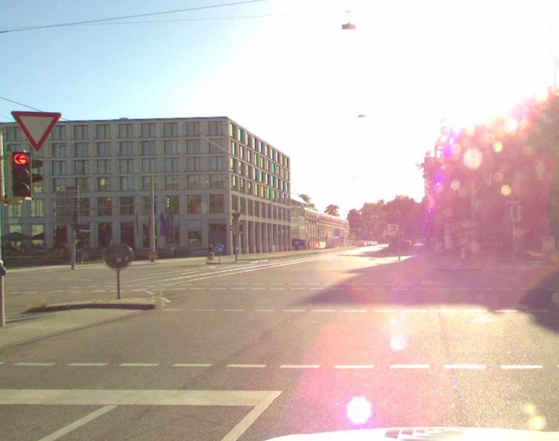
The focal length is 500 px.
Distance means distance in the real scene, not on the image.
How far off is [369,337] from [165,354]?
2.98 meters

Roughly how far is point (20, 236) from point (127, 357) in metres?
94.2

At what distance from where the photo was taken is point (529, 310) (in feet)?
32.9

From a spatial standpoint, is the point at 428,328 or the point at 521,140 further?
the point at 521,140

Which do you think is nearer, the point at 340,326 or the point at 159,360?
the point at 159,360

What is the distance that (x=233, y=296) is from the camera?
15376mm

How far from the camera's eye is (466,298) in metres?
12.8

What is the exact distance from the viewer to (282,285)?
18517 mm

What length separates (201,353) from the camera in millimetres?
7599

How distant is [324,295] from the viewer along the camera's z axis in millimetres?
14526

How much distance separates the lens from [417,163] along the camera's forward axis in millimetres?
50772

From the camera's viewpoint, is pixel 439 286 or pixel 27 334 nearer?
pixel 27 334

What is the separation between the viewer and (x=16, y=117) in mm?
10904

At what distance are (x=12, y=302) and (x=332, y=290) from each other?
9.06 m

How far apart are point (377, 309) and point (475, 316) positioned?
8.03ft

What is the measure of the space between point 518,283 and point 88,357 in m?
13.6

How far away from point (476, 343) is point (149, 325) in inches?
247

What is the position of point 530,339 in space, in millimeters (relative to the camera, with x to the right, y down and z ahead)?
(3916, 1869, 7048)

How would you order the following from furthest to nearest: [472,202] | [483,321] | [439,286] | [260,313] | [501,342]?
[472,202] > [439,286] > [260,313] > [483,321] > [501,342]

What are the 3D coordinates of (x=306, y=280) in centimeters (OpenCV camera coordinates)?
(123, 240, 2047)

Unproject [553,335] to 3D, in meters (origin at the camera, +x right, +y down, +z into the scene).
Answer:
(4.50, 1.89, 7.33)

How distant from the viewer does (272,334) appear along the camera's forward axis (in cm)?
872

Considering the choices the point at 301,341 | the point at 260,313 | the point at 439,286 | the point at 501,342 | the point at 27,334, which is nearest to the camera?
the point at 501,342
